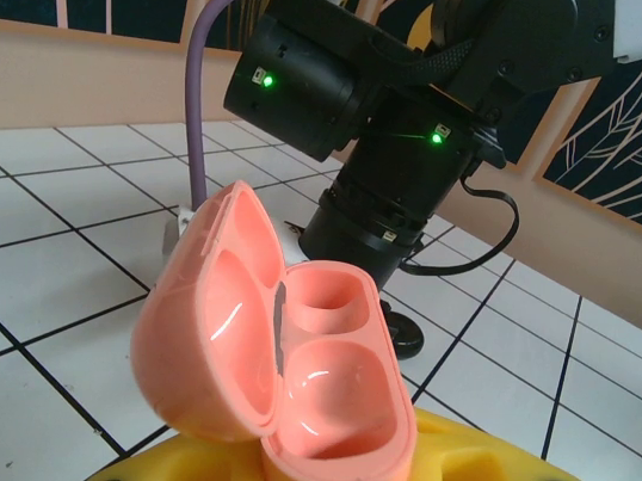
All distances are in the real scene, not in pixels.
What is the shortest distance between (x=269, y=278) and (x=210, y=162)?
1.823 ft

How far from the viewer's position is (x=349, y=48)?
0.221 m

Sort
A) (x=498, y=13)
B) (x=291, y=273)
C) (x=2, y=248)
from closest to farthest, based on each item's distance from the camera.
(x=291, y=273)
(x=498, y=13)
(x=2, y=248)

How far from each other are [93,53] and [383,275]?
477 mm

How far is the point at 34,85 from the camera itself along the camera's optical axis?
51.2 centimetres

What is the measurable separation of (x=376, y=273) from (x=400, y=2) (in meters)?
0.658

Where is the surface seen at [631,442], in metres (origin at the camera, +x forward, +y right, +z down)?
(0.401, 0.271, 0.176)

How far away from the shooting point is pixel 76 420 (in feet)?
0.822

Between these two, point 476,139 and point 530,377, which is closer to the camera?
point 476,139

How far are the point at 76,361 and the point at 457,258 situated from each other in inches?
18.70

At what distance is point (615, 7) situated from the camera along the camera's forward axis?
7.58 inches

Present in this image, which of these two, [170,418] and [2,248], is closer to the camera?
[170,418]

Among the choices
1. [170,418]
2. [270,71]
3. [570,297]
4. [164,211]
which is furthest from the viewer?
[570,297]

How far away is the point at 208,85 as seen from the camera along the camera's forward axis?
28.36 inches

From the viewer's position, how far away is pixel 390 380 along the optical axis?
7.2 centimetres

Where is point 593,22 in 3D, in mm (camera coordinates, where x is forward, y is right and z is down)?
(194, 111, -89)

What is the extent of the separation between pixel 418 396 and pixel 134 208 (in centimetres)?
31.4

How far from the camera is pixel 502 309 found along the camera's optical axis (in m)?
0.538

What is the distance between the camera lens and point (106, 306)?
33.2 centimetres

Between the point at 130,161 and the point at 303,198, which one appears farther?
the point at 303,198

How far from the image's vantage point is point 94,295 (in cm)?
33.8

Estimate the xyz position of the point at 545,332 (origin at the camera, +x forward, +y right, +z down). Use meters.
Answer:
(0.524, 0.252, 0.103)

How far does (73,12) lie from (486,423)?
570 millimetres
